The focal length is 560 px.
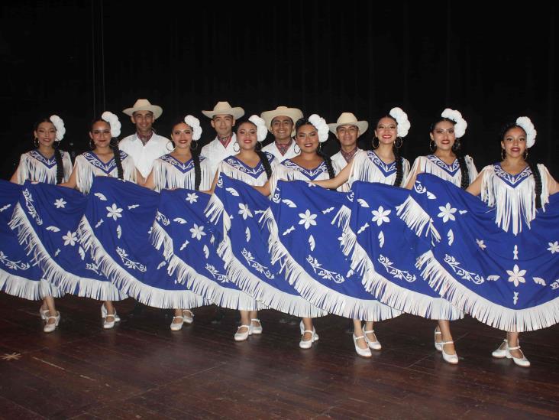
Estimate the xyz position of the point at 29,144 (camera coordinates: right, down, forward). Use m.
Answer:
(-2.94, -0.76, 6.55)

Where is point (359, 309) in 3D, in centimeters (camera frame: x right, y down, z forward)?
(43, 54, 302)

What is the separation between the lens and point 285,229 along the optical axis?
3.13 meters

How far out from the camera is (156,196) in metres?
3.63

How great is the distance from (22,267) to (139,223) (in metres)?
0.90

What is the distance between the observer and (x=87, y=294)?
3674 millimetres

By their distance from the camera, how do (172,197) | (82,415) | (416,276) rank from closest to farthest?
(82,415), (416,276), (172,197)

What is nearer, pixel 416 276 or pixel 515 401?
pixel 515 401

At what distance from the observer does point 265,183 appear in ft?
11.3

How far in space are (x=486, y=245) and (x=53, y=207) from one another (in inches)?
106

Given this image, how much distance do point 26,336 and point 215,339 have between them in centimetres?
121

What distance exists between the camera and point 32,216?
3.67 metres

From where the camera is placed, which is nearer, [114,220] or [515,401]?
[515,401]

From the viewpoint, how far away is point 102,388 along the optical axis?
2.60 m

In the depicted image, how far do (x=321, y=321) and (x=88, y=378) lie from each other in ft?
5.30

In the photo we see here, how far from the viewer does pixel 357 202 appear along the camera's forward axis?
9.75ft

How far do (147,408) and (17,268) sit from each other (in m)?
1.94

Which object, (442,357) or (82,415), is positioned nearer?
(82,415)

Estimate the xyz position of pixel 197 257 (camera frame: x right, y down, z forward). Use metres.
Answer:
(-0.51, 0.30, 3.48)

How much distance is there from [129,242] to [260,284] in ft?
3.15

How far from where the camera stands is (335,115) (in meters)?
4.81

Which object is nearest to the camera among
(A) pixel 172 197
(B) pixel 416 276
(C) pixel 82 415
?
(C) pixel 82 415

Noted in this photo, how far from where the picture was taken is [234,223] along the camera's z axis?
329 centimetres
